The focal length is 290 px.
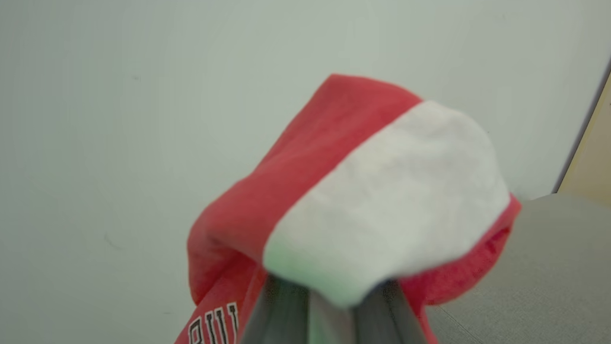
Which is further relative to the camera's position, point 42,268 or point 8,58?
point 42,268

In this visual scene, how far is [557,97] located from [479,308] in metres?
1.021

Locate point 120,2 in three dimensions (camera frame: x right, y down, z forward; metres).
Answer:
(-0.218, -0.201, 0.343)

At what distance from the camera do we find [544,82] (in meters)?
0.922

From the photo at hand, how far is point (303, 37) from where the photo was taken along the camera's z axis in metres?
0.469

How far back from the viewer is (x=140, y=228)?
1.490ft

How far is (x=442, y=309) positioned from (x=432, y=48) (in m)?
0.528

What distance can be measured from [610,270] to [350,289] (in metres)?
0.781

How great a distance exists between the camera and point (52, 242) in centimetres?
40.0

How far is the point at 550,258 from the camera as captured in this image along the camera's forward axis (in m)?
0.554

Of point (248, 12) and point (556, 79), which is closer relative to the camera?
point (248, 12)

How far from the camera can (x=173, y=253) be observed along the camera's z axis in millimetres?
496

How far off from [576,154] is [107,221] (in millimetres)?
1746

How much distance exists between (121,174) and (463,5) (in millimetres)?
742

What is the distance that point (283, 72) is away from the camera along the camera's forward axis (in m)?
0.475

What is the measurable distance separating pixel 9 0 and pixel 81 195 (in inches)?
9.16

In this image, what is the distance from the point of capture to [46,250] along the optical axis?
15.71 inches

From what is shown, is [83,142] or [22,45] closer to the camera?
[22,45]

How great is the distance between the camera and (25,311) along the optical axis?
41.3cm

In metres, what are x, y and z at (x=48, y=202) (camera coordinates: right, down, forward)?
(-0.333, 0.040, 0.382)

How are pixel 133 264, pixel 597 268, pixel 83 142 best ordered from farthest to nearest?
1. pixel 597 268
2. pixel 133 264
3. pixel 83 142

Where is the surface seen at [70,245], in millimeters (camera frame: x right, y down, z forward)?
(-330, 103, 413)

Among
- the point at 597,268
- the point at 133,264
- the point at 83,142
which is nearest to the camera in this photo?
the point at 83,142
